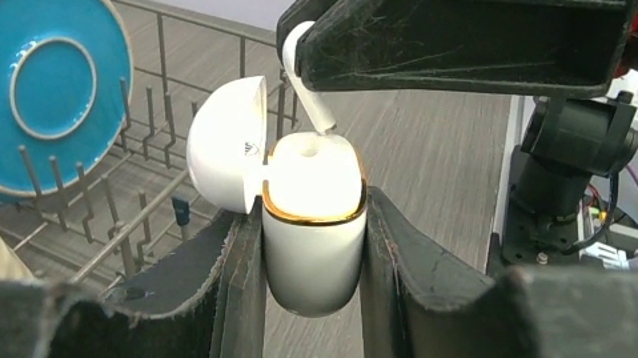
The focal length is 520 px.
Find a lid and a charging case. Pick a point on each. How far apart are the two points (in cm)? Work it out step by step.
Lid: at (227, 135), depth ≈ 10.3 cm
Charging case: at (311, 181), depth ≈ 11.3 cm
Offset across the image ≈ 1.9 cm
Depth offset = 11.3 − 10.3 = 1.0 cm
Straight-line distance = √(offset across the image² + depth offset²) = √(1.9² + 1.0²) = 2.1 cm
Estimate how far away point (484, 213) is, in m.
0.537
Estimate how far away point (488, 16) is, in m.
0.125
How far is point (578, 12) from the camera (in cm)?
13.1
